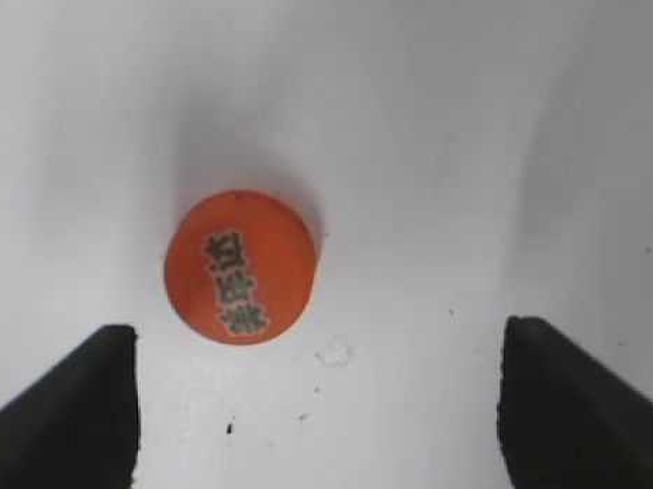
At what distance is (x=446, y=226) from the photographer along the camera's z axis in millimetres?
135

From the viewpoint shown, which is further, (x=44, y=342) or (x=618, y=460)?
(x=44, y=342)

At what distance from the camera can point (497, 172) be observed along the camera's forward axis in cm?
13.0

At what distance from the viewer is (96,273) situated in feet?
0.470

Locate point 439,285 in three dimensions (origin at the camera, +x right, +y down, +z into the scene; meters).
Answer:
(0.023, 0.008, 0.140)

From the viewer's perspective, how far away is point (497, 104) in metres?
0.125

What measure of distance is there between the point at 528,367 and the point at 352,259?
0.045m

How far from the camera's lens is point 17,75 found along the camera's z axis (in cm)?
12.7

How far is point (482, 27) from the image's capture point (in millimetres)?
119

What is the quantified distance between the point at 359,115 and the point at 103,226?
56 millimetres

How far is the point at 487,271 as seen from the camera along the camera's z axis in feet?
0.454

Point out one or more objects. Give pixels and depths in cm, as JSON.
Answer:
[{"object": "cap", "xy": [242, 266], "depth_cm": 12.8}]

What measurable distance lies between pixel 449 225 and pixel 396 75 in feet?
0.103

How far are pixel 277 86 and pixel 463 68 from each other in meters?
0.033

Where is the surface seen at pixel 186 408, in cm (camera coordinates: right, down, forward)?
(-3.1, 3.7, 15.6)

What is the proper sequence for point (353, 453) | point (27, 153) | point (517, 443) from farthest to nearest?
point (353, 453) > point (27, 153) > point (517, 443)

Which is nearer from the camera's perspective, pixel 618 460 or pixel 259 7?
pixel 618 460

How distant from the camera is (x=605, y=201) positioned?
5.16 inches
